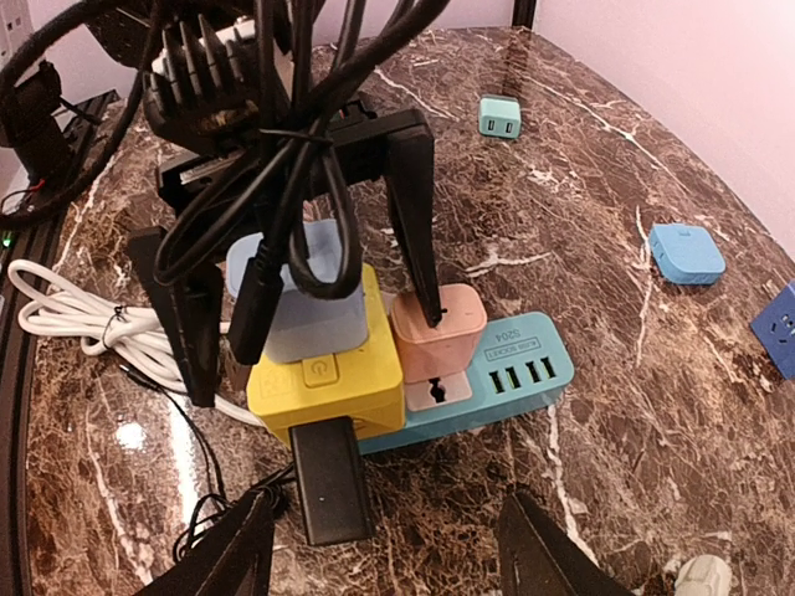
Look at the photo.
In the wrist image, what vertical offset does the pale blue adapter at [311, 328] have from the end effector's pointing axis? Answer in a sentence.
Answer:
In the tool frame, the up-or-down offset from the tool line to the pale blue adapter at [311, 328] is 0.7 inches up.
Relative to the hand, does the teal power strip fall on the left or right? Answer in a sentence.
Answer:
To grasp the teal power strip, the jaws have to slide right.
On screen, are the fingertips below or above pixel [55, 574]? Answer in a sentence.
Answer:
The fingertips appear above pixel [55, 574] in the image.
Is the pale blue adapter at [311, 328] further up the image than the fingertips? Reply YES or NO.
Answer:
YES.
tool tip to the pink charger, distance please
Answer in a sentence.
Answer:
Distance from the claw tips to the pink charger is estimated at 4.2 inches.
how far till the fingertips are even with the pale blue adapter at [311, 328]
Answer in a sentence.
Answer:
The remaining forward travel before the fingers are even with the pale blue adapter at [311, 328] is 2.5 inches.
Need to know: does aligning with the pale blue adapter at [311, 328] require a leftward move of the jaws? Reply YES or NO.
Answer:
YES
